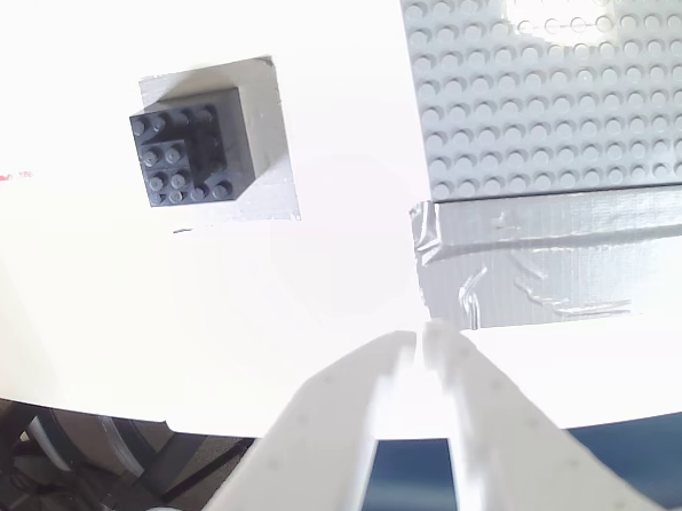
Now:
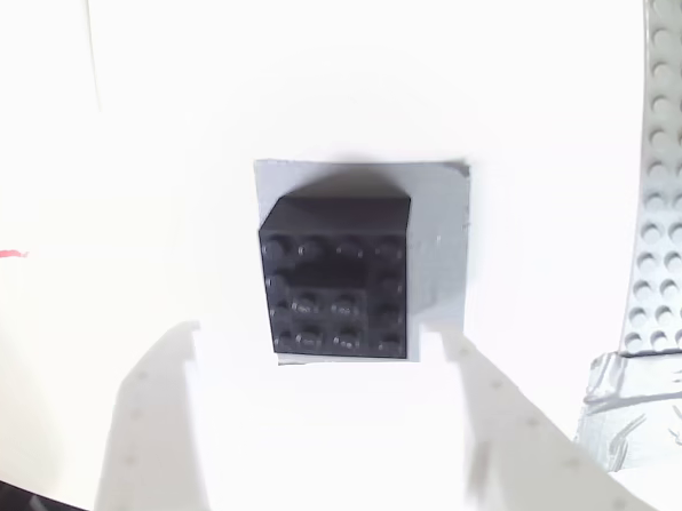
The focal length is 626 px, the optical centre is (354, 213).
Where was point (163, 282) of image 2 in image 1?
[95, 181]
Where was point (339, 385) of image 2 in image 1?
[219, 248]
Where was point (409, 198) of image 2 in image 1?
[236, 87]
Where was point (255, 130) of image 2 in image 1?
[138, 58]
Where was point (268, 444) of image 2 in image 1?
[182, 311]
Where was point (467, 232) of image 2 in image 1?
[280, 107]
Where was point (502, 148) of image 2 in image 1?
[292, 40]
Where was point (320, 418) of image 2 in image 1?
[213, 281]
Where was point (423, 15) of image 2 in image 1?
out of view
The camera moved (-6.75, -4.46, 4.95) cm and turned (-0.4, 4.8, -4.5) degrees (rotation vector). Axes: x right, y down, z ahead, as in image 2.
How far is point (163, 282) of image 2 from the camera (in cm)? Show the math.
Same point in image 1: (95, 181)
Lens distortion: too large to triangulate
Depth by eye ≈ 17.6 cm
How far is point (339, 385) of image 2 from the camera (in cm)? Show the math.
Same point in image 1: (219, 248)
Lens distortion: too large to triangulate
Depth by eye ≈ 17.9 cm
